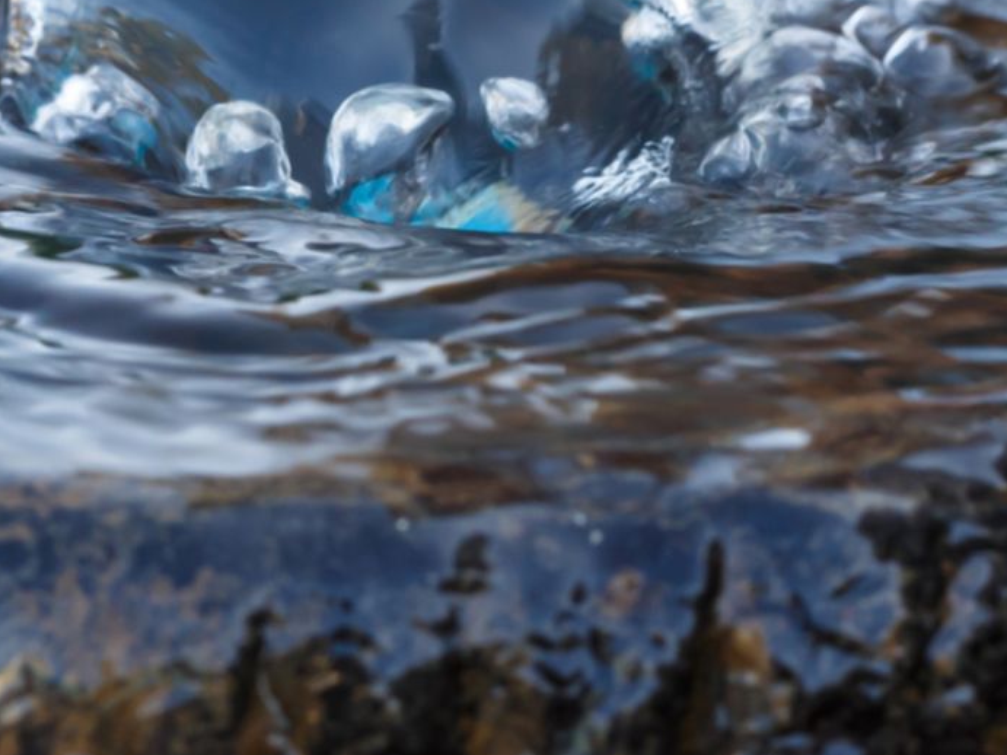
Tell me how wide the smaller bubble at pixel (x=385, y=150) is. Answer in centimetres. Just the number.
1.8
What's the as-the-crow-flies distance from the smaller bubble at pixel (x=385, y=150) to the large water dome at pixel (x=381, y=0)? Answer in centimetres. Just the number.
2.1
